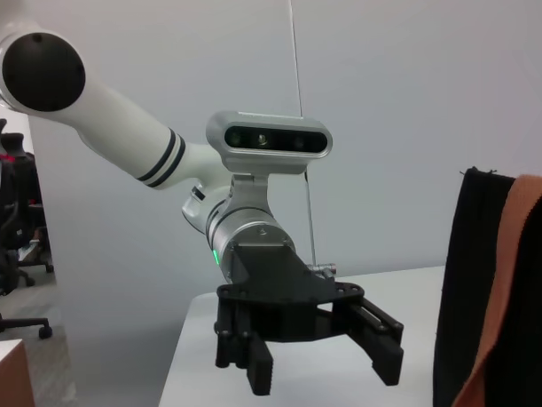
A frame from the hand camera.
Tell me the distance between the camera and the spot at pixel column 335, row 238. Report lengths in cm. No need to be exact. Answer: around 84 centimeters
The spot at pixel column 154, row 12 — depth in cm? No need to be exact. Answer: around 77 centimeters
What's nearer the camera in this picture, the spot at pixel column 181, row 280 or the spot at pixel column 130, row 129? Answer: the spot at pixel column 130, row 129
Depth of the spot at pixel column 209, row 106 from the viewer in cm? No need to be exact. Answer: around 80 centimeters
i need the depth for the spot at pixel column 370, row 229
Report lengths in cm. No need to be exact. Answer: around 84 centimeters
